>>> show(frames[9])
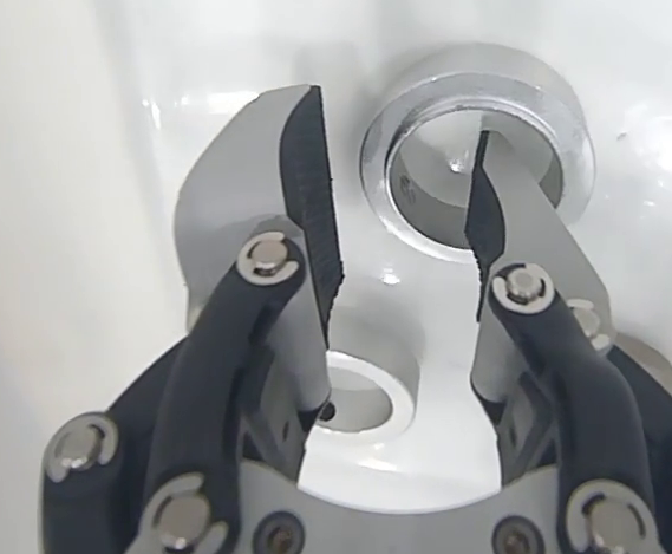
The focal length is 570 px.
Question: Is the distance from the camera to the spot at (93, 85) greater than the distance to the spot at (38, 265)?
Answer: No

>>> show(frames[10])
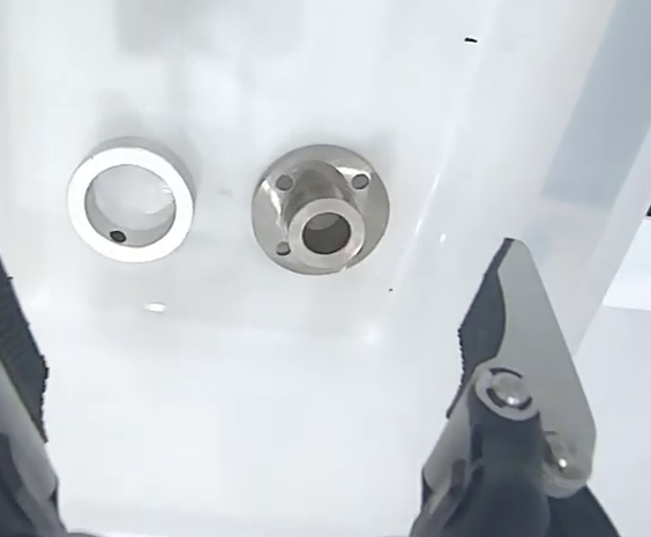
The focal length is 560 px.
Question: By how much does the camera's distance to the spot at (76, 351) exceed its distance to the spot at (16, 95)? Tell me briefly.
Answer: Roughly 6.2 cm farther from the camera.

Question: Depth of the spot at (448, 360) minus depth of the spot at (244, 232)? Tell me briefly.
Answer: Approximately 5.2 cm.

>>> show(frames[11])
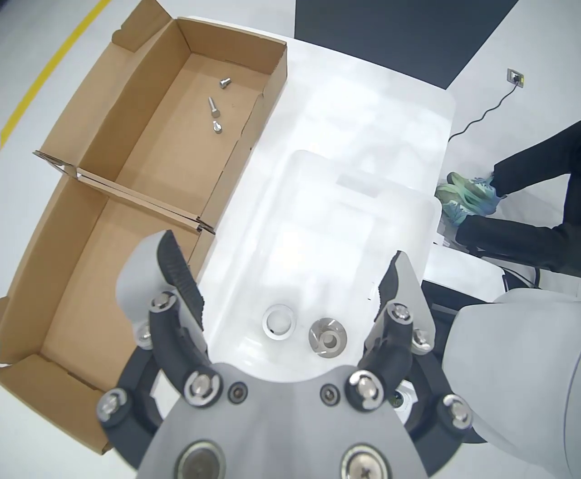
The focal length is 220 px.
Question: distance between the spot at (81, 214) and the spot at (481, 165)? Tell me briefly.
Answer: Roughly 169.7 cm in a straight line.

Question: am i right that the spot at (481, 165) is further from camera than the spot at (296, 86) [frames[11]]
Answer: Yes

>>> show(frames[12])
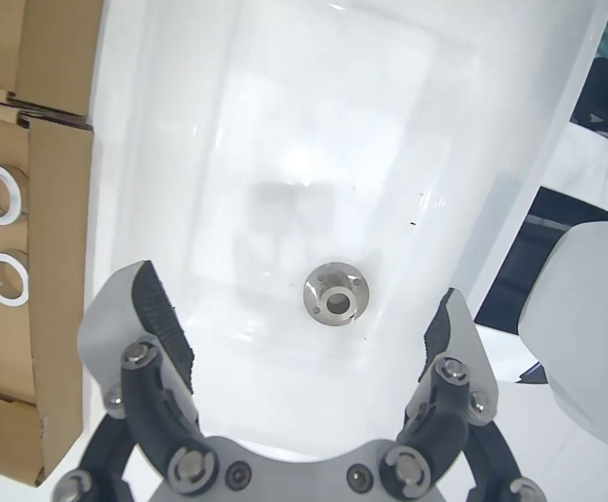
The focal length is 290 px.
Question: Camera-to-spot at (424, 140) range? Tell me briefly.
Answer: That's 22.5 cm.

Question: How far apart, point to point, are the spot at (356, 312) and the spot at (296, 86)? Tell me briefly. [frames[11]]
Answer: Estimated: 41.1 cm.

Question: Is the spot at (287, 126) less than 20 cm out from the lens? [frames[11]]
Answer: No

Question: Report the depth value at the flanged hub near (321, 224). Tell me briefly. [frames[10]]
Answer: 21.7 cm, roughly.

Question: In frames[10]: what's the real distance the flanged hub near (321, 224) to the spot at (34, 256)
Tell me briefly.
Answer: Somewhere around 12.6 cm.

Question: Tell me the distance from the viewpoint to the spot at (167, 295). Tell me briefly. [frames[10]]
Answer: Its depth is about 24.5 cm.

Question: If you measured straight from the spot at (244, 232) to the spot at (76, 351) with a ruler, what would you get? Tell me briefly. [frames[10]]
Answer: About 10.2 cm.

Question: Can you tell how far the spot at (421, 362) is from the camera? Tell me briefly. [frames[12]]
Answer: Looks like 26.6 cm.

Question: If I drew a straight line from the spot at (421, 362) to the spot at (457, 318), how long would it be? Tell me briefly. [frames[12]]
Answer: ~19.5 cm

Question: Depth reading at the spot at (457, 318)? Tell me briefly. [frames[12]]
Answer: Roughly 10.0 cm from the viewpoint.

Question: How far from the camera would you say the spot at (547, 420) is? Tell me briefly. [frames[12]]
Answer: Roughly 95.5 cm from the viewpoint.

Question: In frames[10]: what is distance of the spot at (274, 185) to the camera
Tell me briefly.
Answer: It's 21.8 cm away.

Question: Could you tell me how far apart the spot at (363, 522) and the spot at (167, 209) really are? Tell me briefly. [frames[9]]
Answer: Looks like 11.8 cm.

